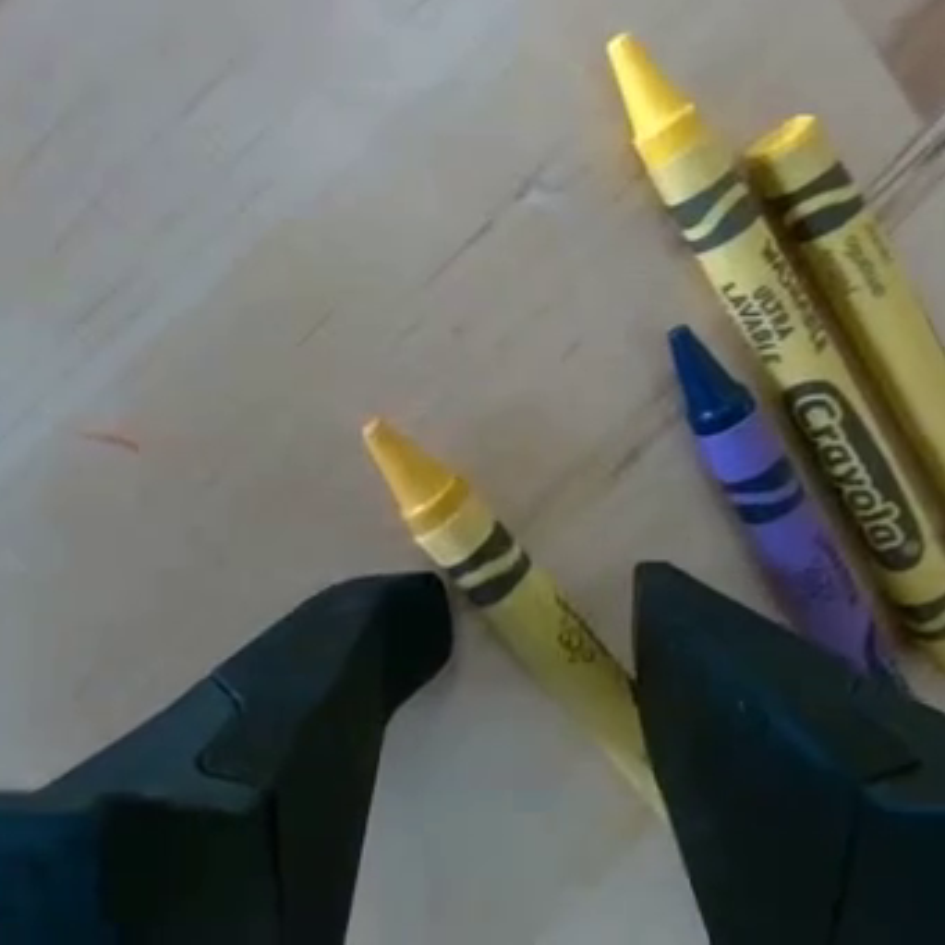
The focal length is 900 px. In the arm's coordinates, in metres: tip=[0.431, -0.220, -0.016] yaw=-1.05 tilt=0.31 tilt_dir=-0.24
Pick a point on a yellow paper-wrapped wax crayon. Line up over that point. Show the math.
Yellow paper-wrapped wax crayon: pixel (494, 572)
Spot straight below the gripper: (512, 610)
Gap right in the picture ~ -0.004 m
Gap up in the picture ~ 0.007 m
Picture right, in the arm's axes = (cos(yaw), sin(yaw)) = (cos(-1.05), sin(-1.05)) = (0.498, -0.867)
Picture up, in the arm's axes = (-sin(yaw), cos(yaw)) = (0.867, 0.498)
Move = gap right * picture right + gap up * picture up = -0.004 * (0.498, -0.867) + 0.007 * (0.867, 0.498) = (0.004, 0.007) m
Target = tip + move = (0.431, -0.220) + (0.004, 0.007) = (0.435, -0.213) m
Distance to move = sqrt(0.004**2 + 0.007**2) = 0.008 m
Lined up before the move (within 0.02 m)? 0.008 < 0.02, so yes
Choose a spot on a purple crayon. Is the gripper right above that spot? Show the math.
Purple crayon: pixel (771, 505)
Spot straight below the gripper: (512, 610)
Gap right in the picture ~ 0.029 m
Gap up in the picture ~ 0.013 m
Picture right, in the arm's axes = (cos(yaw), sin(yaw)) = (cos(-1.05), sin(-1.05)) = (0.498, -0.867)
Picture up, in the arm's axes = (-sin(yaw), cos(yaw)) = (0.867, 0.498)
Move = gap right * picture right + gap up * picture up = 0.029 * (0.498, -0.867) + 0.013 * (0.867, 0.498) = (0.026, -0.019) m
Target = tip + move = (0.431, -0.220) + (0.026, -0.019) = (0.457, -0.239) m
Distance to move = sqrt(0.026**2 + (-0.019)**2) = 0.032 m
Lined up (within 0.02 m)? 0.032 >= 0.02, so no
